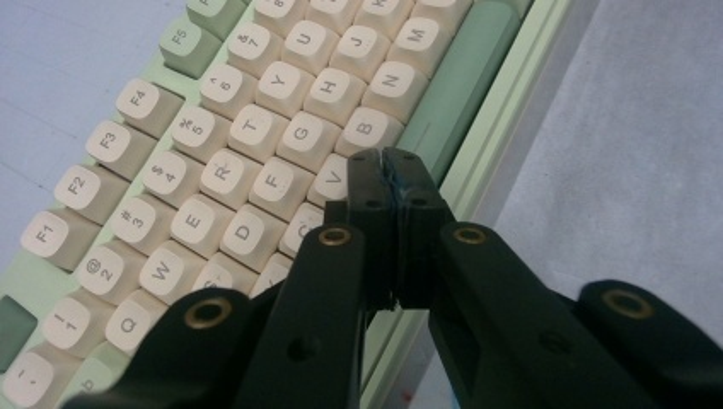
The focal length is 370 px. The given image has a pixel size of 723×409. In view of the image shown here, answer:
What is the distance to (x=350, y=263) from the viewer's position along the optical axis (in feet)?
0.24

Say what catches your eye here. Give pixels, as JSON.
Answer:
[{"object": "green space bar", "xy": [456, 87]}]

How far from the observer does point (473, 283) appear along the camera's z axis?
67mm

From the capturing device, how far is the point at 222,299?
2.57 inches

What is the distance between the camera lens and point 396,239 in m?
0.09

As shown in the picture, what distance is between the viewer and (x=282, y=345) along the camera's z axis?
0.175 ft

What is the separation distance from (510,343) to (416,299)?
0.137 ft

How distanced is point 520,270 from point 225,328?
53mm

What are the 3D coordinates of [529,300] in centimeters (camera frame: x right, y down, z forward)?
(2.8, 1.6, 6.2)

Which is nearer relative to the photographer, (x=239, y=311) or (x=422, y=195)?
(x=239, y=311)

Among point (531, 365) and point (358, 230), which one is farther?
point (358, 230)

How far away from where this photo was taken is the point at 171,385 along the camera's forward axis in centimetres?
4.8

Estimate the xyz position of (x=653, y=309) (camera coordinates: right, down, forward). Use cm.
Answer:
(5.0, 1.8, 6.2)

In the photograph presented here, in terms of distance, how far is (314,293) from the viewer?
6.4 cm

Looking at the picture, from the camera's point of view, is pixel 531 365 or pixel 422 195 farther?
pixel 422 195

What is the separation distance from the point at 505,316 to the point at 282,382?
0.115 ft

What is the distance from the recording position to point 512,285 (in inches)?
2.58
